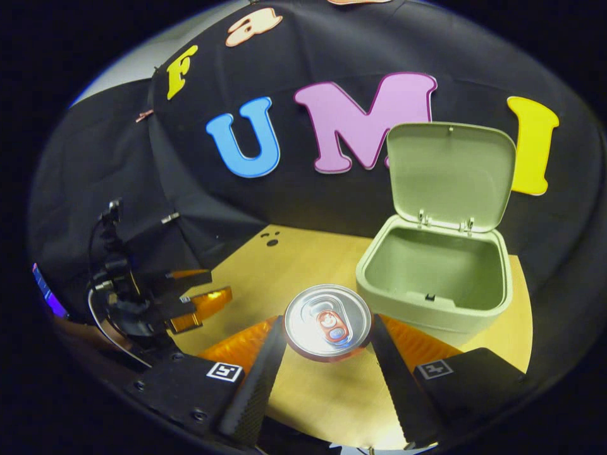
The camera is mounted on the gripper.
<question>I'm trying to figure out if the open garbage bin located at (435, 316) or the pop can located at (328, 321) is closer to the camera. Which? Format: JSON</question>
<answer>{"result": "pop can"}</answer>
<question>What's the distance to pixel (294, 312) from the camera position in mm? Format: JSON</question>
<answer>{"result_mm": 129}</answer>
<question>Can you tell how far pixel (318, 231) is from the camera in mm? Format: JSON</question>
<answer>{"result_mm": 866}</answer>
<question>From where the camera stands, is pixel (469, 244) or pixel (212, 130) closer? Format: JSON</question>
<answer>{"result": "pixel (469, 244)"}</answer>
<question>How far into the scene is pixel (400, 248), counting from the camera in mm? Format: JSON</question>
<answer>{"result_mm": 366}</answer>
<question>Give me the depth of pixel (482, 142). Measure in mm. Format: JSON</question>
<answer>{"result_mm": 160}</answer>
